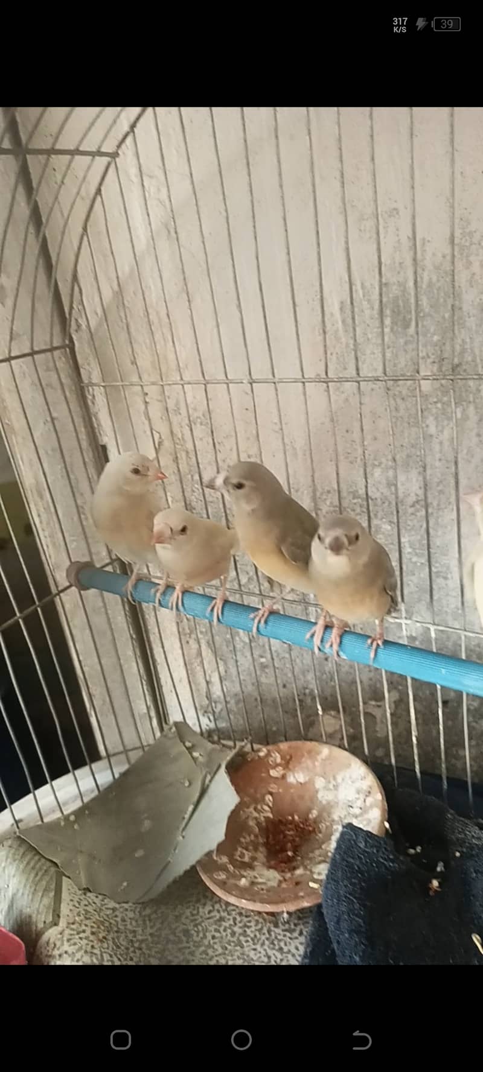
If you measured the clay food dish @ [290, 824] with a tape, what would you get along its longest side? (Unit: centimetres) Reply in plain English. Looks like 12.0 cm.
